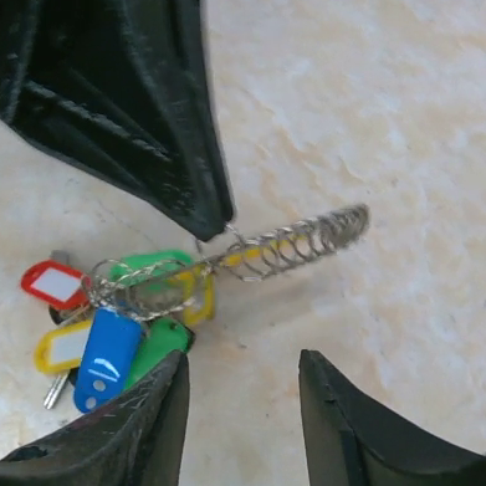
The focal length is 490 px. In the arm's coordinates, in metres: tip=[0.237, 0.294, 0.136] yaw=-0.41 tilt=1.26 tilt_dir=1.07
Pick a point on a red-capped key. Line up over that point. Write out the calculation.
Red-capped key: pixel (54, 282)
Where the gripper would land: (191, 414)
Gap right in the picture ≈ -0.076 m
Gap up in the picture ≈ 0.061 m
Picture right, in the arm's axes = (cos(yaw), sin(yaw)) = (cos(-0.41), sin(-0.41)) = (0.917, -0.399)
Picture up, in the arm's axes = (-sin(yaw), cos(yaw)) = (0.399, 0.917)
Move = gap right × picture right + gap up × picture up = -0.076 × (0.917, -0.399) + 0.061 × (0.399, 0.917) = (-0.045, 0.086) m
Goal = tip + move = (0.237, 0.294) + (-0.045, 0.086) = (0.192, 0.380) m
Distance to move = √((-0.045)² + 0.086²) = 0.097 m
Already lined up (within 0.02 m)? 0.097 ≥ 0.02, so no
